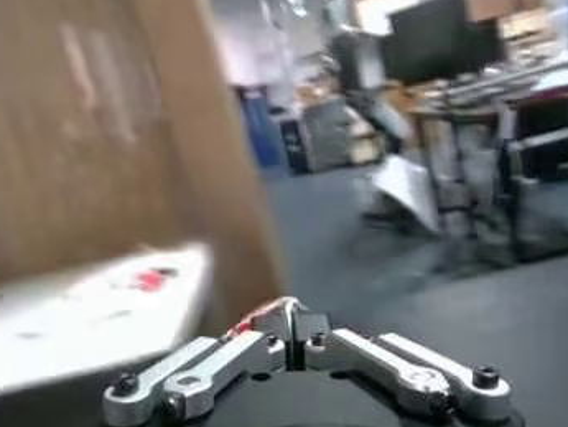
**Question:** depth from camera for pixel (433, 9)
A rough figure will do. Answer in a sentence.
**Answer:** I'd say 2.2 meters.

**Question:** depth from camera for pixel (537, 192)
A rough figure will do. Answer in a sentence.
**Answer:** I'd say 3.5 meters.

**Question:** depth from camera for pixel (542, 218)
A rough figure will do. Answer in a sentence.
**Answer:** I'd say 3.0 meters.

**Question:** depth from camera for pixel (78, 320)
A rough figure will do. Answer in a sentence.
**Answer:** I'd say 0.8 meters.

**Question:** depth from camera for pixel (501, 243)
A rough figure will do. Answer in a sentence.
**Answer:** I'd say 2.5 meters.

**Question:** depth from camera for pixel (264, 94)
A rough figure will do. Answer in a sentence.
**Answer:** I'd say 7.0 meters.

**Question:** Find the depth of pixel (290, 259). A rough figure will do. Answer in a sentence.
**Answer:** I'd estimate 3.5 meters.

**Question:** What's the length of the vector from pixel (433, 9) to pixel (290, 259)? A rough figure will do. Tell me briefly.
**Answer:** Approximately 1.9 meters.

